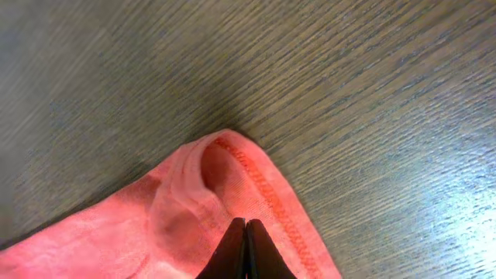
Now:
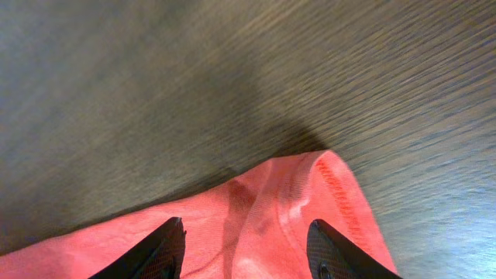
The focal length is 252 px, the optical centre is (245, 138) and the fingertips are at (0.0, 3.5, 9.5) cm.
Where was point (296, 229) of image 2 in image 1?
[216, 221]
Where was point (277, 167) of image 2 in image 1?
[178, 156]
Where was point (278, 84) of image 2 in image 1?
[176, 61]
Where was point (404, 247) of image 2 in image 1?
[332, 225]
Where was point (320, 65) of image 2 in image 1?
[217, 33]
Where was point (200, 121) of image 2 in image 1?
[103, 113]
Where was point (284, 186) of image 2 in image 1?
[176, 179]
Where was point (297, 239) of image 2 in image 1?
[221, 231]
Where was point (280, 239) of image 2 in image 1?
[199, 235]
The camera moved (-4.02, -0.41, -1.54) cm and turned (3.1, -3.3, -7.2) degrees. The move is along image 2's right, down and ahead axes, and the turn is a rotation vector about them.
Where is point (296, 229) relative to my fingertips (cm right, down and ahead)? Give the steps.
In image 1: (216, 221)
Lens distortion: small
Without the rotation = (216, 221) rotated by (-3.1, 3.3, 7.2) degrees = (219, 232)
Shift in x = 219 − 296 = -77 px
Pixels from centre = 219 − 245 = -26 px
Depth = (focal length × move right − pixels from centre × move ahead) ÷ shift = (252 × (-4.02) − (-26) × (-1.54)) ÷ (-77) = (-1013.04 − 40.04) ÷ (-77) = -1053.08 ÷ (-77) = 13.7 cm
Right of the camera = (x − centre x) × depth ÷ focal length = (296 − 245) × 13.7 ÷ 252 = 2.8 cm
Down from the camera = (y − centre y) × depth ÷ focal length = (229 − 138) × 13.7 ÷ 252 = 4.9 cm
From the fingertips = (right, down, depth) − fingertips = (2.8, 4.9, 13.7) − (0.0, 3.5, 9.5) = (2.8, 1.4, 4.2) cm
Is that point where the fingertips would close? no
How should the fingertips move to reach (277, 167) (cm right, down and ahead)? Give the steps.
In image 1: (178, 156)
Lens distortion: small
Without the rotation = (178, 156) rotated by (-3.1, 3.3, 7.2) degrees = (190, 162)
Shift in x = 190 − 277 = -87 px
Pixels from centre = 190 − 245 = -55 px
Depth = (focal length × move right − pixels from centre × move ahead) ÷ shift = (252 × (-4.02) − (-55) × (-1.54)) ÷ (-87) = (-1013.04 − 84.7) ÷ (-87) = -1097.74 ÷ (-87) = 12.6 cm
Right of the camera = (x − centre x) × depth ÷ focal length = (277 − 245) × 12.6 ÷ 252 = 1.6 cm
Down from the camera = (y − centre y) × depth ÷ focal length = (167 − 138) × 12.6 ÷ 252 = 1.4 cm
From the fingertips = (right, down, depth) − fingertips = (1.6, 1.4, 12.6) − (0.0, 3.5, 9.5) = (1.6, -2.1, 3.1) cm
Is that point where the fingertips would close? no
